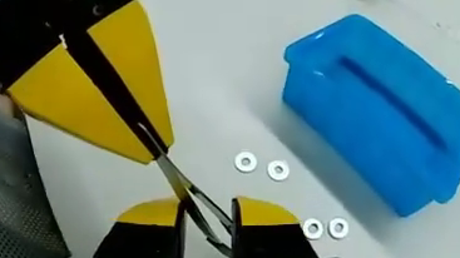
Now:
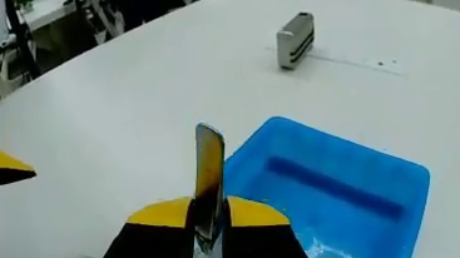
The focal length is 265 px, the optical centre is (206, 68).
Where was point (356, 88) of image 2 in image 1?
[415, 32]
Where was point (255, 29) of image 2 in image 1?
out of view
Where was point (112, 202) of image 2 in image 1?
[175, 59]
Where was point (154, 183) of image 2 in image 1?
[224, 49]
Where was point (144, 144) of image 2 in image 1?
[215, 15]
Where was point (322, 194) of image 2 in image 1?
[382, 102]
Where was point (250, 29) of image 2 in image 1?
out of view
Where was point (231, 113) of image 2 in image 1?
[303, 11]
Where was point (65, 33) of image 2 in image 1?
out of view
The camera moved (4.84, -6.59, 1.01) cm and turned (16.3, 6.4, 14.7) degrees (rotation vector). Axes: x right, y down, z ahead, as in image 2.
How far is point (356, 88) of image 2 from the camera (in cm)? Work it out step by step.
In image 1: (415, 32)
Lens distortion: too large to triangulate
Depth by eye ≈ 35.6 cm
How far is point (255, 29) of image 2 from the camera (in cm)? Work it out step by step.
In image 1: out of view, so can't triangulate
Depth by eye ≈ 63.2 cm
